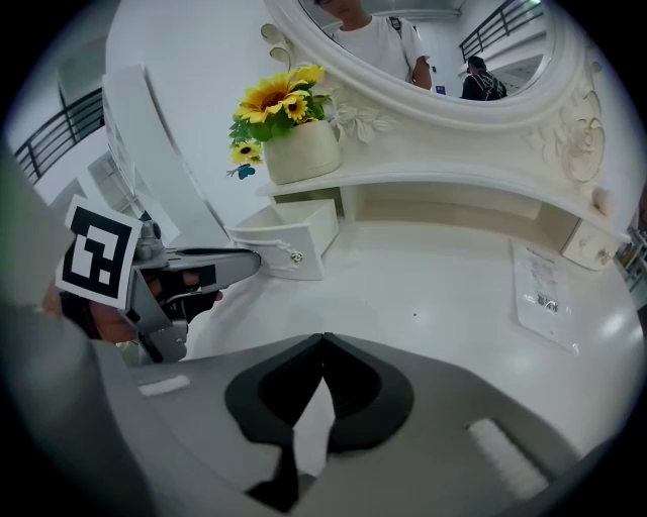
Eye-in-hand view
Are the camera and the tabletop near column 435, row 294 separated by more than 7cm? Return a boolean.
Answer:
True
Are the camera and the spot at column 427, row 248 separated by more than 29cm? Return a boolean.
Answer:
False
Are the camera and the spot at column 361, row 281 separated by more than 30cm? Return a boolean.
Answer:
False
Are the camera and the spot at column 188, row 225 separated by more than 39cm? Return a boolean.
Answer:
True
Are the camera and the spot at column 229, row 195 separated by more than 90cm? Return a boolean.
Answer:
False
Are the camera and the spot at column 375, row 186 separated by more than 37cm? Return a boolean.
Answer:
False
